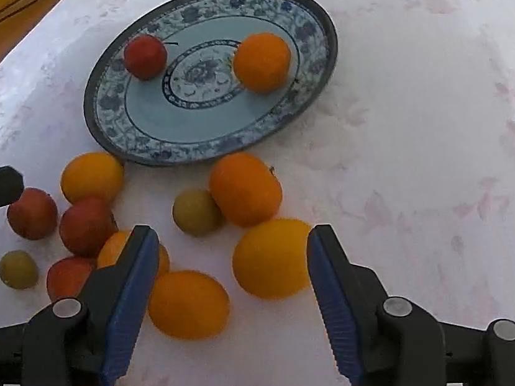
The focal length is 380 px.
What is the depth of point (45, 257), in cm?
20.4
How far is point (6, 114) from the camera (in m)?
0.309
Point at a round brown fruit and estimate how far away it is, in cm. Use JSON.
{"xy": [32, 216], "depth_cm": 19.7}
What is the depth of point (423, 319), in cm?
6.9
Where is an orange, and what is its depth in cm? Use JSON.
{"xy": [246, 191], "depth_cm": 16.8}
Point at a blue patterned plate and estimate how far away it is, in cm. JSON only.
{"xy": [194, 113], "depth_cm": 23.8}
